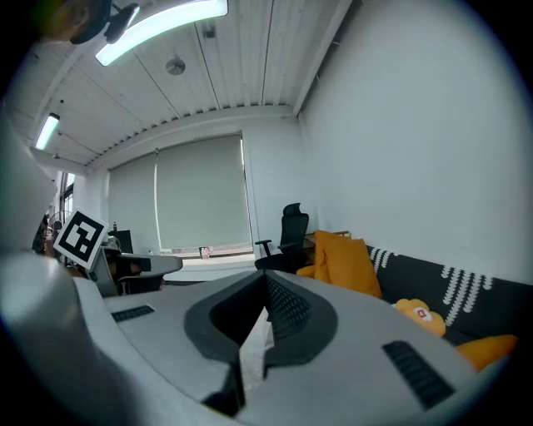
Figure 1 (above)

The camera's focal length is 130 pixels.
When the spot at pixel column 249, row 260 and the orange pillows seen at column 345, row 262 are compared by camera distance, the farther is the spot at pixel column 249, row 260.
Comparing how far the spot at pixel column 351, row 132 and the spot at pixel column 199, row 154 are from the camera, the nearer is the spot at pixel column 351, row 132.
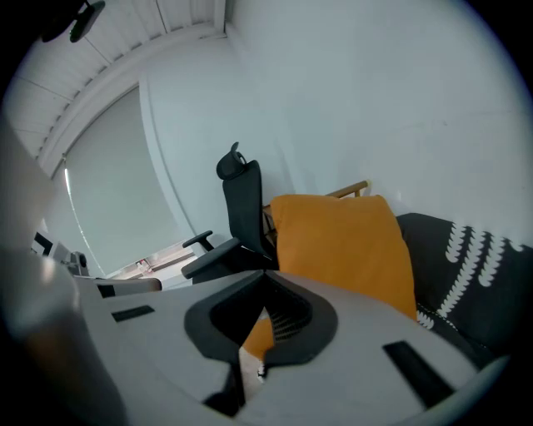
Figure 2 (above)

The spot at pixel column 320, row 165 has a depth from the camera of 0.67 m.
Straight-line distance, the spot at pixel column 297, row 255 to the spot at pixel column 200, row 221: 0.91 m.
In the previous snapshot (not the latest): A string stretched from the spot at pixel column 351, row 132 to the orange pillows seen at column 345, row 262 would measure 1.13 m.
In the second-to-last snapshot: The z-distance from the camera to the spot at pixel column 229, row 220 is 1.89 m.
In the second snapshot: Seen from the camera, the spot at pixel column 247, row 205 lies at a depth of 0.69 m.
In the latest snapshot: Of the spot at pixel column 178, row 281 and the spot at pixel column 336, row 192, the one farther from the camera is the spot at pixel column 178, row 281.
